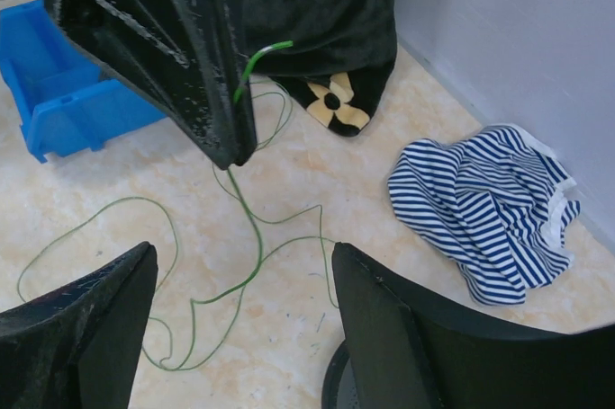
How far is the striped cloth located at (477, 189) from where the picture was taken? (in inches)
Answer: About 19.1 in
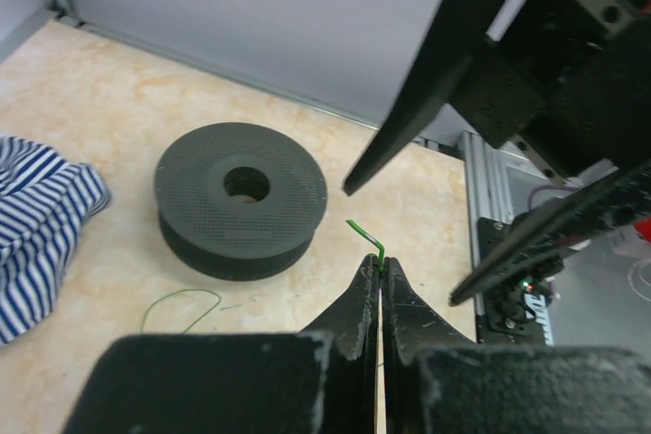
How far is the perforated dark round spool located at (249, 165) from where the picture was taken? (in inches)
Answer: About 19.3 in
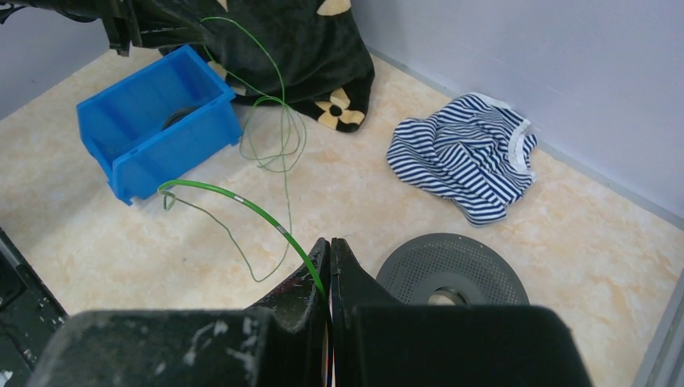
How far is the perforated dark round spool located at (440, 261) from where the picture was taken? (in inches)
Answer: About 18.3 in
